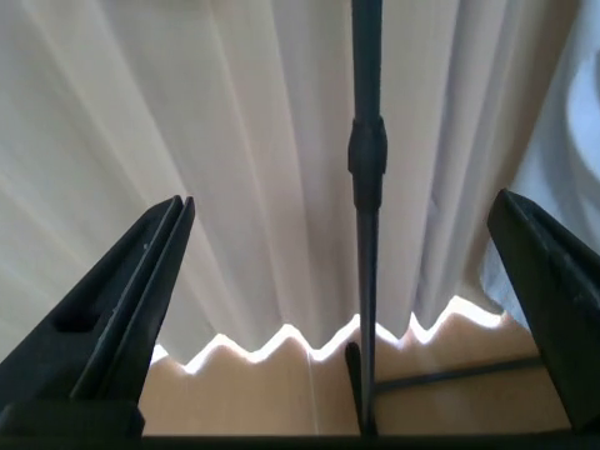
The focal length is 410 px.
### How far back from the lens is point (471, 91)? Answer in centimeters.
50.5 centimeters.

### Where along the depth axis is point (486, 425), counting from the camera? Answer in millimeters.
907 millimeters.

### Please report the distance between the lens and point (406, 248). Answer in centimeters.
72.3 centimeters.

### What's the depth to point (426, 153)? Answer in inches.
22.2 inches.

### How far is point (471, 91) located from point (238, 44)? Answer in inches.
11.6 inches.

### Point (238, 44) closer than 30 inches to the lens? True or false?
True.

